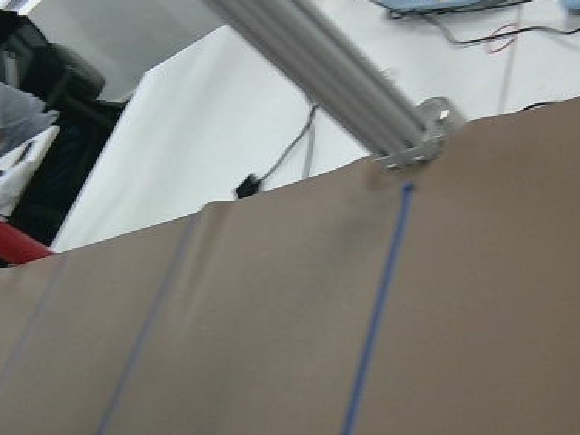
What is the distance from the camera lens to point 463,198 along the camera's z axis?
0.59 meters

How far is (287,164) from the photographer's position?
91.9 cm

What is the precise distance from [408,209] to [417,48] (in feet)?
1.00

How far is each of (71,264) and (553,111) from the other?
686 millimetres

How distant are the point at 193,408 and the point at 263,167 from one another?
383 millimetres

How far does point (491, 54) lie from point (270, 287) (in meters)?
0.34

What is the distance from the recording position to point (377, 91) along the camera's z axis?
56.4 cm

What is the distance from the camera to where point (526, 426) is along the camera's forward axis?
0.46 metres

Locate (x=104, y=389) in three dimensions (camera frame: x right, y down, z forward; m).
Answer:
(-0.201, 0.186, 0.772)

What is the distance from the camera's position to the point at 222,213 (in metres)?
0.82

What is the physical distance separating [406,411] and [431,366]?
0.04 m

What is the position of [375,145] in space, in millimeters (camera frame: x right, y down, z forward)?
(73, -62, 612)

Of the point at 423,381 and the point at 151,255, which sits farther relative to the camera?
the point at 151,255

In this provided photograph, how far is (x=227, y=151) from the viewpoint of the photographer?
40.93 inches

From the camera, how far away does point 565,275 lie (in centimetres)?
49.5

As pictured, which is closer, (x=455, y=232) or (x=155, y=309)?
(x=455, y=232)

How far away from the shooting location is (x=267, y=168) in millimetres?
944

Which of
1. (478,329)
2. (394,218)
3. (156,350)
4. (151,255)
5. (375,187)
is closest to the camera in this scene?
(478,329)

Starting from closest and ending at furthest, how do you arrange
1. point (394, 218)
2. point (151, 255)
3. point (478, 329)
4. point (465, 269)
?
1. point (478, 329)
2. point (465, 269)
3. point (394, 218)
4. point (151, 255)

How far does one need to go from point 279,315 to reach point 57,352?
0.37 metres

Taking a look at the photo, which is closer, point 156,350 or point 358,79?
point 358,79

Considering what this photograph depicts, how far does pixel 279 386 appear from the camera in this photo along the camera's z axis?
607 millimetres

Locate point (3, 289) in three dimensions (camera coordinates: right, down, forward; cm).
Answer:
(-44.7, 11.2, 110.5)
